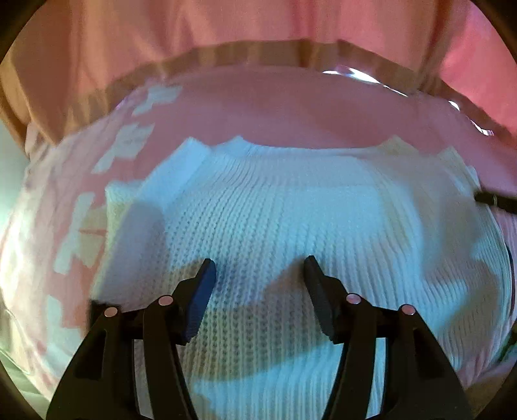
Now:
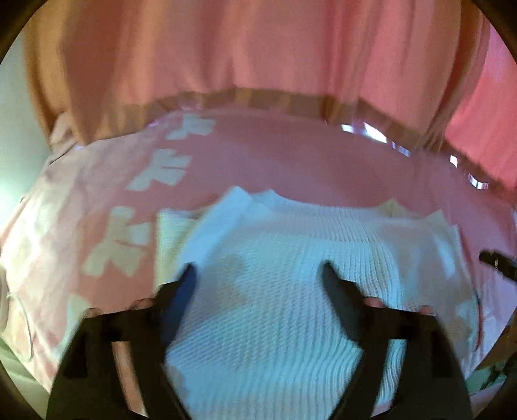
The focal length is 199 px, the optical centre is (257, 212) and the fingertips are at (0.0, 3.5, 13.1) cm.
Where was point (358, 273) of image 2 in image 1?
[366, 230]
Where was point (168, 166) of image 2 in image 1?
[131, 140]
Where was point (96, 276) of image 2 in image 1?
[64, 272]
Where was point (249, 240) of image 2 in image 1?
[208, 200]
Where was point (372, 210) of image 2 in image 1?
[372, 149]
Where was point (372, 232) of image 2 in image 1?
[377, 172]
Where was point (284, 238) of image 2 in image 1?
[257, 192]
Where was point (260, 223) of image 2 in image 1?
[222, 177]
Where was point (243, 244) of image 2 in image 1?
[200, 206]
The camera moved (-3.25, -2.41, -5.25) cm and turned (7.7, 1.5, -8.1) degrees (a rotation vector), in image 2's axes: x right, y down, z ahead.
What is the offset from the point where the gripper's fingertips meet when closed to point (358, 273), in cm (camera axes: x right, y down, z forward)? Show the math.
Match in image 1: (366, 230)
Lens distortion: too large to triangulate
Estimated depth ≈ 16.8 cm
Right of the camera ≈ 9.7 cm
Down from the camera ≈ 6.0 cm
Offset = (right, down, depth) - fingertips = (9.7, 6.0, 16.8) - (0.0, 3.5, 13.1) = (9.7, 2.5, 3.7) cm
Would closing now pinch that exact spot? no
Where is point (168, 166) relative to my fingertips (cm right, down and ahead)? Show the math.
Match in image 1: (131, 140)
Lens distortion: too large to triangulate
Estimated depth ≈ 29.3 cm
Right of the camera ≈ -14.4 cm
Down from the camera ≈ -7.4 cm
Offset = (right, down, depth) - fingertips = (-14.4, -7.4, 29.3) - (0.0, 3.5, 13.1) = (-14.4, -10.9, 16.2) cm
Would closing now pinch that exact spot? no
